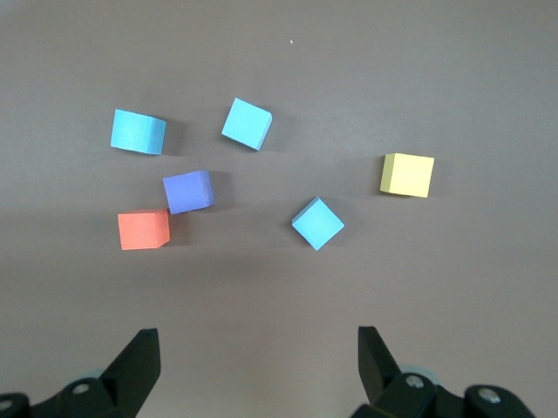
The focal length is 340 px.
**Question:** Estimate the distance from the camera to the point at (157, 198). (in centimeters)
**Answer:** 60.2

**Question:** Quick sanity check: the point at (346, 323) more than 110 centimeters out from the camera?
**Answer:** no

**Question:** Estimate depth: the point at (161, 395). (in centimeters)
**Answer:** 65.5

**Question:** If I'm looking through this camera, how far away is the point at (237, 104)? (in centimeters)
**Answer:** 51.3

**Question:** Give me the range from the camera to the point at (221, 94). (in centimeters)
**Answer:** 57.0

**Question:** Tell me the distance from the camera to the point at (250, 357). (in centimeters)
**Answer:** 63.5

